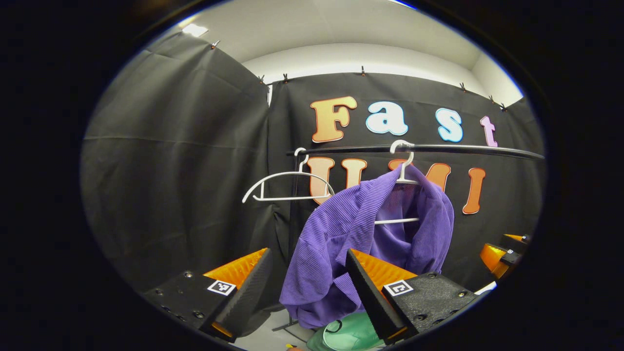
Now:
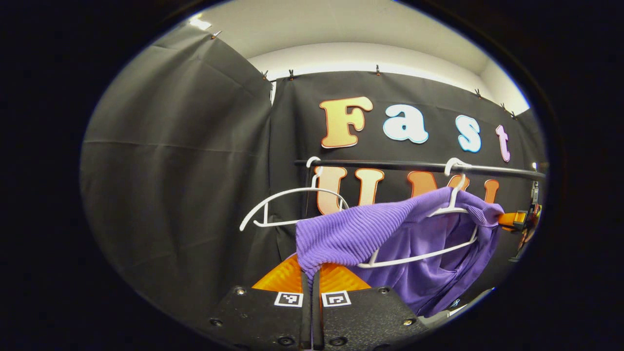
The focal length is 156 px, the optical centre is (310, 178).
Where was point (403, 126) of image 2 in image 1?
[384, 121]
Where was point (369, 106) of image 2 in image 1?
[354, 104]
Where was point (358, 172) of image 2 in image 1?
[343, 162]
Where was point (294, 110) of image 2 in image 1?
[289, 111]
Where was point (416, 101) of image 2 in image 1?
[398, 98]
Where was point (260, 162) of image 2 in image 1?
[260, 156]
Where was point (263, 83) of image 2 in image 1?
[260, 87]
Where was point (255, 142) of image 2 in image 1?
[254, 139]
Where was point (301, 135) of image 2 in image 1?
[295, 132]
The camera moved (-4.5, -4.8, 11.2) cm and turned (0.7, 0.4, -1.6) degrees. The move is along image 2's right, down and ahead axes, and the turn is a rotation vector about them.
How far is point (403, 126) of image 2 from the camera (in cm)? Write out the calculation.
Same point in image 1: (384, 121)
Lens distortion: too large to triangulate
Depth ≈ 63.7 cm
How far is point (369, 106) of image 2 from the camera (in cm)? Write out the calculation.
Same point in image 1: (354, 104)
Lens distortion: too large to triangulate
Depth ≈ 70.0 cm
